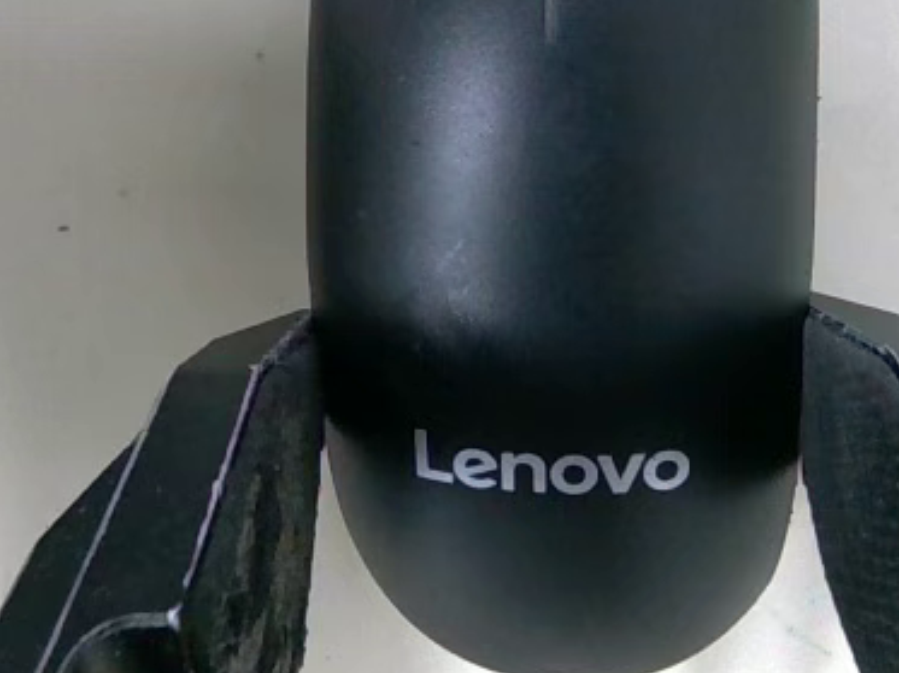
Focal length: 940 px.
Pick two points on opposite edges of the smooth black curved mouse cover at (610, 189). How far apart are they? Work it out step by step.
True size ≈ 5.0 cm
Edge pixels: (312, 189), (811, 189)
Size in pixels = 811 - 312 = 499 px
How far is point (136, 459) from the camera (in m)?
0.065
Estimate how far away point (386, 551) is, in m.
0.095
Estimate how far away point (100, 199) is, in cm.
14.0
